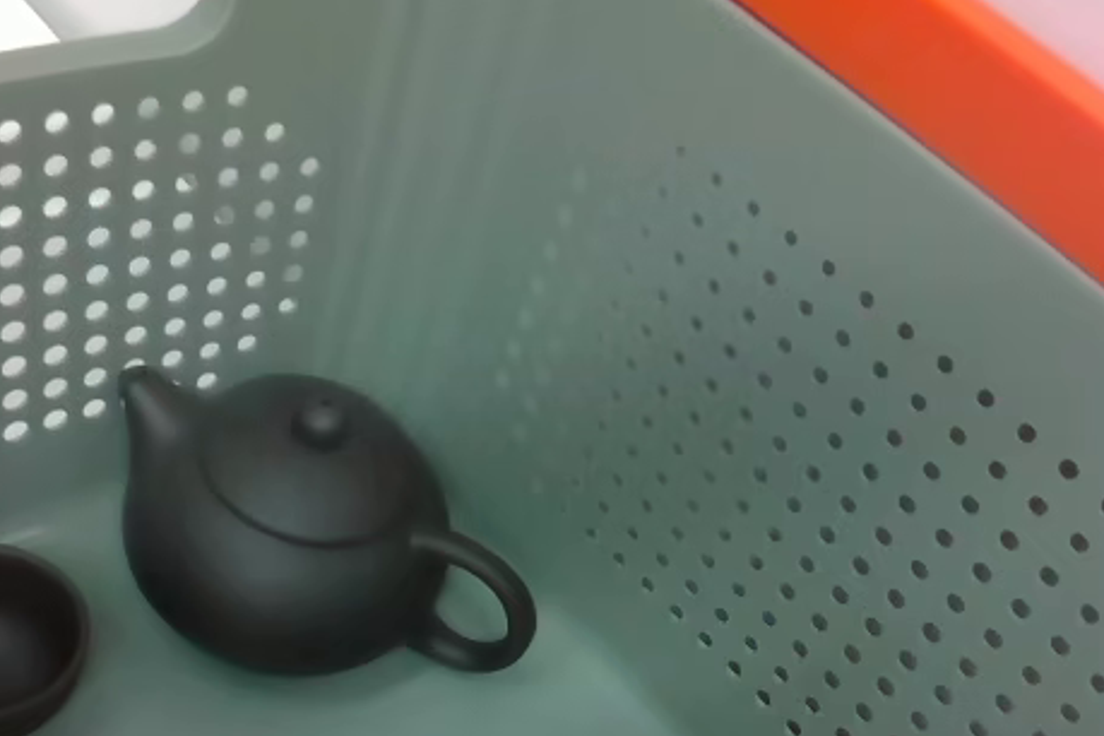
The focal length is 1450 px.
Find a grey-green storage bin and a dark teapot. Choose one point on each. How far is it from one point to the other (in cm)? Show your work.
Grey-green storage bin: at (838, 475), depth ≈ 30.9 cm
Dark teapot: at (292, 544), depth ≈ 33.1 cm
Gap across the image ≈ 11.9 cm
Depth gap = 33.1 - 30.9 = 2.2 cm
Straight-line distance = √(gap across the image² + depth gap²) = √(11.9² + 2.2²) = 12.1 cm
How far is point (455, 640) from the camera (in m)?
0.372
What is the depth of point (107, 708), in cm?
34.4
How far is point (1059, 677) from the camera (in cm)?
29.1
